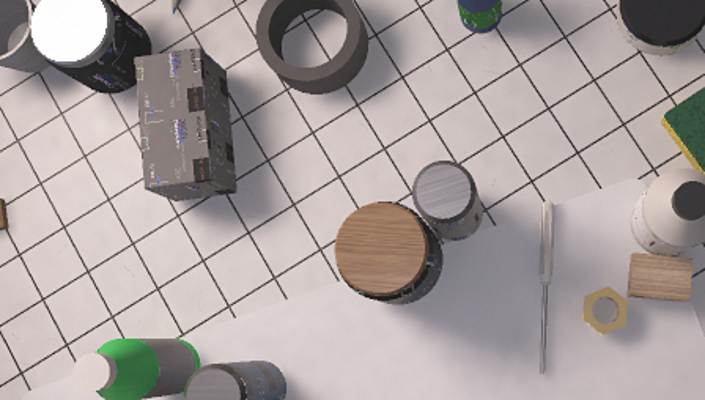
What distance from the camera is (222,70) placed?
925 millimetres

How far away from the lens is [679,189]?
2.292 feet

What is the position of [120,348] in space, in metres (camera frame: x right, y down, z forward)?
(-0.188, 0.122, 0.768)

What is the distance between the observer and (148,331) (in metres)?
0.91

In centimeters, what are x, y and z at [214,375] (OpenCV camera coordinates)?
(-11.0, 14.2, 75.2)

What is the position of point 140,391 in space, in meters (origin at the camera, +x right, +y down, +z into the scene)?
(-0.174, 0.159, 0.776)

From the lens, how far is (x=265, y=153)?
0.92 metres

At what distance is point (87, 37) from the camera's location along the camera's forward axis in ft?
2.83

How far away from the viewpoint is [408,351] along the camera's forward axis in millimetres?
858

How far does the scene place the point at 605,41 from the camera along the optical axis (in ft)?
2.86

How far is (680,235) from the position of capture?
2.375 feet

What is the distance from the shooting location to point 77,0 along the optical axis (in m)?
0.87

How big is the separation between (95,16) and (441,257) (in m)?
0.39
